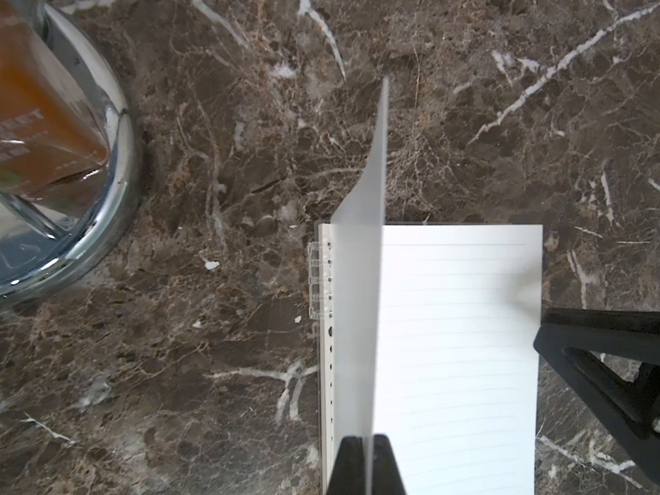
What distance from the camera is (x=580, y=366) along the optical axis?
0.18 metres

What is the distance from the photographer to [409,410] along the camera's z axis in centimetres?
21.9

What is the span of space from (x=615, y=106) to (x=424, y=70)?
7.22 inches

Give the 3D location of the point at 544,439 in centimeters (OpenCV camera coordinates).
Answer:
(16.0, 13.4, 24.4)

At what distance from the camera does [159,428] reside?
192mm

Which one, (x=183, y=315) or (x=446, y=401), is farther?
(x=446, y=401)

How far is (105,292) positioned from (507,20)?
12.58 inches

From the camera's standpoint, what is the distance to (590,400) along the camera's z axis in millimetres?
173

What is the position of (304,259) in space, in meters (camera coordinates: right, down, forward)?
(-0.014, 0.007, 0.214)

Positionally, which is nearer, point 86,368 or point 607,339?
point 607,339

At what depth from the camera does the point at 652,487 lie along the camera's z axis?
0.868 feet

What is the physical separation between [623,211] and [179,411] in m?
0.36

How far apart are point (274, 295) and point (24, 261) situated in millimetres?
112

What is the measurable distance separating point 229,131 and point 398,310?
143 millimetres

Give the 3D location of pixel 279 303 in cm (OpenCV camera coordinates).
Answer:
(-2.8, 3.1, 21.0)

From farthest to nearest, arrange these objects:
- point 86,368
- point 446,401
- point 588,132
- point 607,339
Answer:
1. point 588,132
2. point 446,401
3. point 86,368
4. point 607,339

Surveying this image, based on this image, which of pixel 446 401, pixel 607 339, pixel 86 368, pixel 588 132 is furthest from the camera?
pixel 588 132

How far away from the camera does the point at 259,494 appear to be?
7.85 inches

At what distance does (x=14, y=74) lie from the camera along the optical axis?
4.16 inches

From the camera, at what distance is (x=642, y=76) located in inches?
11.51

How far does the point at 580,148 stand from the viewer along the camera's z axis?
0.27m

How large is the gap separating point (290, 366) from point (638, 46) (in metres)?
0.39

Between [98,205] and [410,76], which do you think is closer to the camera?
[98,205]
